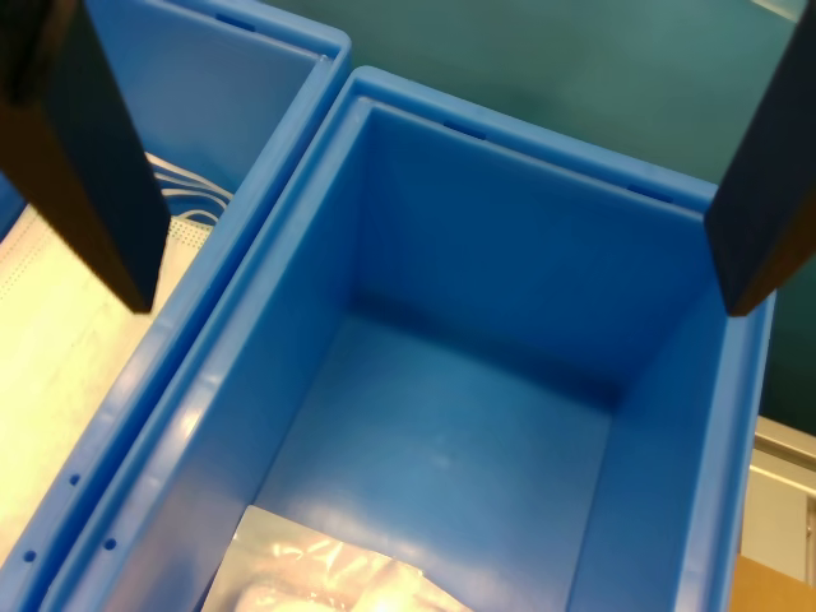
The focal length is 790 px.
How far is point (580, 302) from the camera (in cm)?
32.8
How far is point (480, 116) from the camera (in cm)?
27.8
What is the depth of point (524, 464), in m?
0.352
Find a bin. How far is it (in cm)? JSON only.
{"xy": [468, 362], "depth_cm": 37.5}
